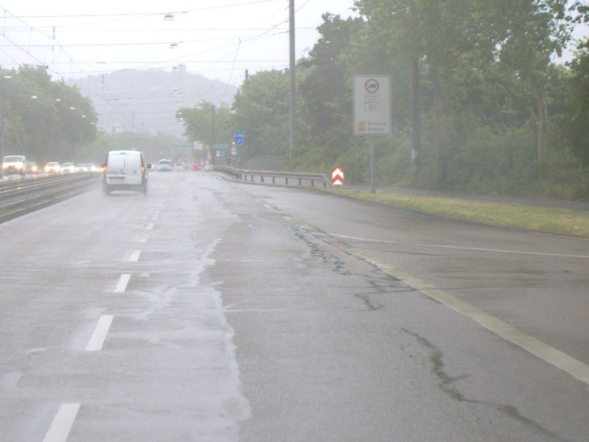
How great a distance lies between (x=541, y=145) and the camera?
224ft

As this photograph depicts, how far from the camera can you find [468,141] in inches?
3036

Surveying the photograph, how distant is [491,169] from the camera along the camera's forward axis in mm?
73192

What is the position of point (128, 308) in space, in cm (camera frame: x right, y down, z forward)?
(-162, 85, 1740)

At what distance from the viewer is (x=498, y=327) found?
1586cm

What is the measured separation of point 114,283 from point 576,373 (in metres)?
8.82

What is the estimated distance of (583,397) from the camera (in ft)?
37.2

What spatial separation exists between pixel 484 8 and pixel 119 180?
20.4m

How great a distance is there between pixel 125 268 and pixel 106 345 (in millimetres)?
9552

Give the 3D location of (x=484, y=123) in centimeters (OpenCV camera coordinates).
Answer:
(826, -420, 7759)

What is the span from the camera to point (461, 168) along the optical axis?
3049 inches

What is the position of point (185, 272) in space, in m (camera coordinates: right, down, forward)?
(-1.37, 0.65, 22.46)

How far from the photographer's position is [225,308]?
57.8 feet

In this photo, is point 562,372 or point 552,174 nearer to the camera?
point 562,372

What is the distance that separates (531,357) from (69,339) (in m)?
3.74

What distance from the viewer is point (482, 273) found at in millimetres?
22832

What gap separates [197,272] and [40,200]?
25754 millimetres

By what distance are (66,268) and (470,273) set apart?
5258 mm

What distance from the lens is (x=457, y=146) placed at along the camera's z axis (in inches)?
3059
